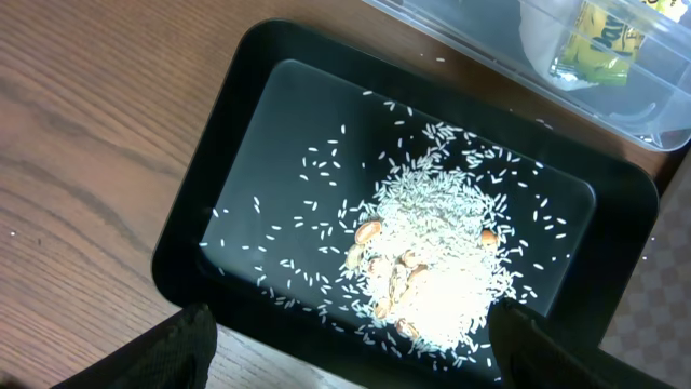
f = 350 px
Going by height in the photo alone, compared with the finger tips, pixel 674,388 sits lower.
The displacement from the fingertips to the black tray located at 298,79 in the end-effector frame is 3.5 cm left, 3.7 cm up and 18.9 cm forward.
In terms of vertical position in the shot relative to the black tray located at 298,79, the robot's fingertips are further down.
